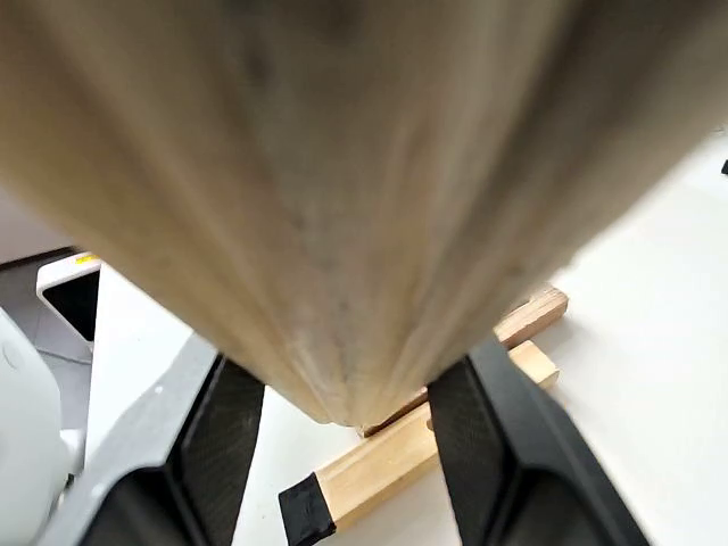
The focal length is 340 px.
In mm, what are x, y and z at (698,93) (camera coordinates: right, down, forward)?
(37, -22, 37)

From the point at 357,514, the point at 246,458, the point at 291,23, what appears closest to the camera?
the point at 291,23

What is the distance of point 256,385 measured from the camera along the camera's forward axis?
0.082 metres

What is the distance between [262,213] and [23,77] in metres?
0.027

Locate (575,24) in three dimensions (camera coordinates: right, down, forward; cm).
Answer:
(2.1, -2.6, 3.4)

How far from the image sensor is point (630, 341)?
1.014ft

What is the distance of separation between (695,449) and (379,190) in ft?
1.117

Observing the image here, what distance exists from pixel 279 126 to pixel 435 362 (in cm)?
5.5

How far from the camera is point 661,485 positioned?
0.232m

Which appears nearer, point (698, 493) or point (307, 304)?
point (307, 304)

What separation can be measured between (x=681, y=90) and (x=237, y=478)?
0.093 metres

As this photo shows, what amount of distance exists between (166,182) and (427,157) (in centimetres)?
3.1

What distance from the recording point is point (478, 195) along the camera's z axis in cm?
4.4

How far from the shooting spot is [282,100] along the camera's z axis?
0.117 feet

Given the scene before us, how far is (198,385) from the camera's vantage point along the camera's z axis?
0.063 meters

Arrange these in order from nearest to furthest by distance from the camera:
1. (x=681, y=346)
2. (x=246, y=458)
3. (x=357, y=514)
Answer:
(x=246, y=458)
(x=357, y=514)
(x=681, y=346)

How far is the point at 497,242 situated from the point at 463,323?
0.019 meters

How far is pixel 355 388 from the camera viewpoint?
79mm

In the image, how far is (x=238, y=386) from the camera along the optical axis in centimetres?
7.3

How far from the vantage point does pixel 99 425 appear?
27.2 cm

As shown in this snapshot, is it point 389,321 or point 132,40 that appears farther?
point 389,321

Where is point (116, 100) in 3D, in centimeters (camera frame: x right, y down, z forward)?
(-2.5, -2.0, 3.6)

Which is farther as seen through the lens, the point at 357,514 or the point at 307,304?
the point at 357,514
